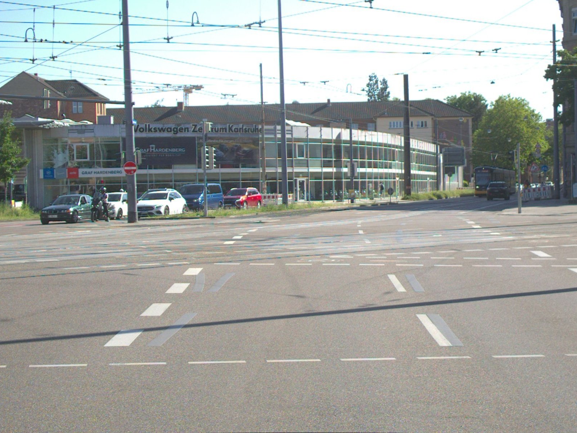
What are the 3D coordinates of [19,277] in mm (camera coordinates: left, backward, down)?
(4477, -20586, 1011)

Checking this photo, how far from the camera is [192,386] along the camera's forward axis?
980 cm

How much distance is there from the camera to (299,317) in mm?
15009

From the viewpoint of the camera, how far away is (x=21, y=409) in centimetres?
884

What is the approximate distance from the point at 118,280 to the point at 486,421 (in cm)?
1251

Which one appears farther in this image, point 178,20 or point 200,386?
point 178,20

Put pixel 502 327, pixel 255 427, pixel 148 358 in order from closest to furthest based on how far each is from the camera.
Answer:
pixel 255 427 → pixel 148 358 → pixel 502 327

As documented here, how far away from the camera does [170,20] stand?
29.2 meters

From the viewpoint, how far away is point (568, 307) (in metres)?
16.1

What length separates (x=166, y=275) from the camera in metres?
20.8

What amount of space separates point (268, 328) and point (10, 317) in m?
3.43

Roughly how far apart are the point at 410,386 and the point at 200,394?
5.47 feet

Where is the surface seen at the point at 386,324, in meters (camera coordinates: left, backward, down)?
(-1.12, -14.19, 1.24)

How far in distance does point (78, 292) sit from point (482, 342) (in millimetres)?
7506

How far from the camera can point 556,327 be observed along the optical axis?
1401 cm

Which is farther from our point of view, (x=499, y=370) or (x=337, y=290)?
(x=337, y=290)

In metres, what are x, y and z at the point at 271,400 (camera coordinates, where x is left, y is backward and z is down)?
(0.13, -9.22, 1.36)

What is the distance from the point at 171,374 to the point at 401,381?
1947 millimetres

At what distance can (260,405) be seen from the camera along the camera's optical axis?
892 centimetres

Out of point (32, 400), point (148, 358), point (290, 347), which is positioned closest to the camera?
point (32, 400)

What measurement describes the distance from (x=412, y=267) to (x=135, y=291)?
6103 millimetres

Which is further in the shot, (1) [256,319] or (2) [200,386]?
(1) [256,319]

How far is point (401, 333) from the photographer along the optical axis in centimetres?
1348
